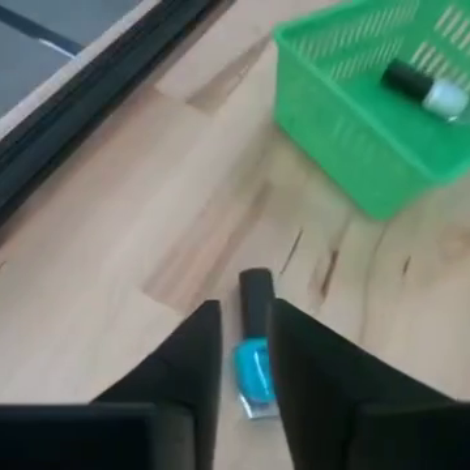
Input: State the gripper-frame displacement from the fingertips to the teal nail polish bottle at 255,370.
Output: Using the gripper's own axes, the move from the fingertips to the teal nail polish bottle at 255,370 is 0.3 inches right, 2.1 inches down and 1.9 inches forward.
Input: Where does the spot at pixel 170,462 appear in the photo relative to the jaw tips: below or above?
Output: The spot at pixel 170,462 appears below the jaw tips in the photo.
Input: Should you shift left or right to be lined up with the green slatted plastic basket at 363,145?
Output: Compared with the jaws, the green slatted plastic basket at 363,145 is off to the right.
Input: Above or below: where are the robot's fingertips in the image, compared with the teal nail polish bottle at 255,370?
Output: The robot's fingertips appear above the teal nail polish bottle at 255,370 in the image.
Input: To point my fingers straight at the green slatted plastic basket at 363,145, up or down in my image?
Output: In the camera picture, the jaws need to travel toward the green slatted plastic basket at 363,145 by going up.
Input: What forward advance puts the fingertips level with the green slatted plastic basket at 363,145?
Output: Looking down the gripper's axis, the fingertips are behind the green slatted plastic basket at 363,145 by 4.2 inches.
